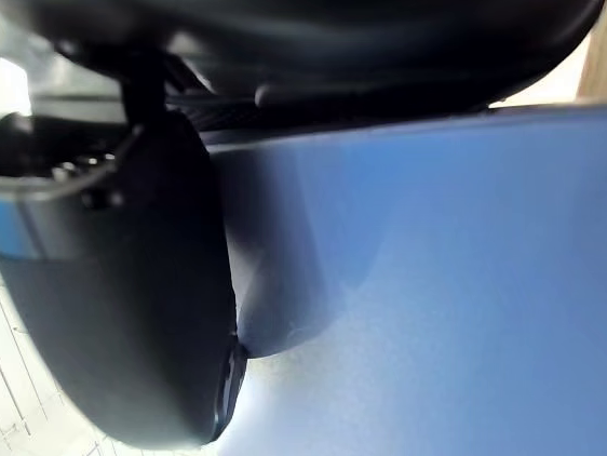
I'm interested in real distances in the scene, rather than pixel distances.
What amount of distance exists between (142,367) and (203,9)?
2.44 inches

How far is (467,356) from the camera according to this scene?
0.072 m

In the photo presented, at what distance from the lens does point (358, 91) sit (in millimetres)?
64

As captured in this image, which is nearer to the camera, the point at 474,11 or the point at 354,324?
the point at 474,11

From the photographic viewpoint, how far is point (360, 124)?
2.46 inches

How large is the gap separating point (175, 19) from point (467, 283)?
7.0 cm

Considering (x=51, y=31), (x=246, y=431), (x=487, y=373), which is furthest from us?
(x=246, y=431)

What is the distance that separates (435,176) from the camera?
6.0cm

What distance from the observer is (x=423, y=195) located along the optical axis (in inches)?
2.42

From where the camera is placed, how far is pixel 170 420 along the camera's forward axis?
70 millimetres

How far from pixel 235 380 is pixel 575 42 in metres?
0.106

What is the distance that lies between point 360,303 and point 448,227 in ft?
0.087

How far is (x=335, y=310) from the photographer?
0.257ft

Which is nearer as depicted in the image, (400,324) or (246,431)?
(400,324)

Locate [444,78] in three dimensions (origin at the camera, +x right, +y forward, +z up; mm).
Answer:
(27, 62, 29)

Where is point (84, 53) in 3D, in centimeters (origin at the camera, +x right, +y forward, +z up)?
(-3.4, 5.1, 2.7)

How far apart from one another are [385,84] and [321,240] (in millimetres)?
34

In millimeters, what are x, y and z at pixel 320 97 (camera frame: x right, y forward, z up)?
(3, 65, 26)

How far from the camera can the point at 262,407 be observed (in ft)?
0.334

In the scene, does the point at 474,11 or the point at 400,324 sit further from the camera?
the point at 400,324

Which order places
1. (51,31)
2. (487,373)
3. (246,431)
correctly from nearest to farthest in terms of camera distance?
(51,31)
(487,373)
(246,431)

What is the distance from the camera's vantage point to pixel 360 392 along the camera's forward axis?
3.41 inches

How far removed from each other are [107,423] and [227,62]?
78 mm
